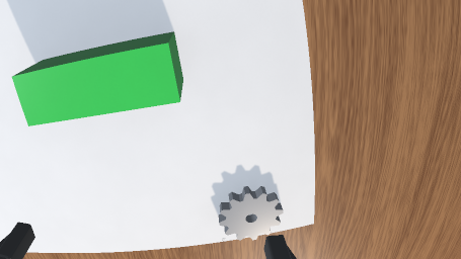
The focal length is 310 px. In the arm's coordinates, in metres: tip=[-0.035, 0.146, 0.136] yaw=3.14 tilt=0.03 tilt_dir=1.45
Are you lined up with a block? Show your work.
Block: pixel (101, 80)
Going straight down, the gripper lands at: (164, 134)
Gap right in the picture ≈ -0.024 m
Gap up in the picture ≈ 0.044 m
Picture right, in the arm's axes = (cos(yaw), sin(yaw)) = (cos(3.14), sin(3.14)) = (-1.000, 0.002)
Picture up, in the arm's axes = (-sin(yaw), cos(yaw)) = (-0.002, -1.000)
Move = gap right * picture right + gap up * picture up = -0.024 * (-1.000, 0.002) + 0.044 * (-0.002, -1.000) = (0.024, -0.044) m
Goal = tip + move = (-0.035, 0.146) + (0.024, -0.044) = (-0.011, 0.102) m
Distance to move = sqrt(0.024^2 + (-0.044)^2) = 0.050 m
Lined up (within 0.02 m)? 0.050 >= 0.02, so no
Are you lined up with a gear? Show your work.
Gear: pixel (246, 205)
Going straight down, the gripper lands at: (164, 134)
Gap right in the picture ≈ 0.051 m
Gap up in the picture ≈ -0.047 m
Picture right, in the arm's axes = (cos(yaw), sin(yaw)) = (cos(3.14), sin(3.14)) = (-1.000, 0.002)
Picture up, in the arm's axes = (-sin(yaw), cos(yaw)) = (-0.002, -1.000)
Move = gap right * picture right + gap up * picture up = 0.051 * (-1.000, 0.002) + (-0.047) * (-0.002, -1.000) = (-0.051, 0.047) m
Goal = tip + move = (-0.035, 0.146) + (-0.051, 0.047) = (-0.086, 0.193) m
Distance to move = sqrt((-0.051)^2 + 0.047^2) = 0.069 m
Lined up (within 0.02 m)? 0.069 >= 0.02, so no
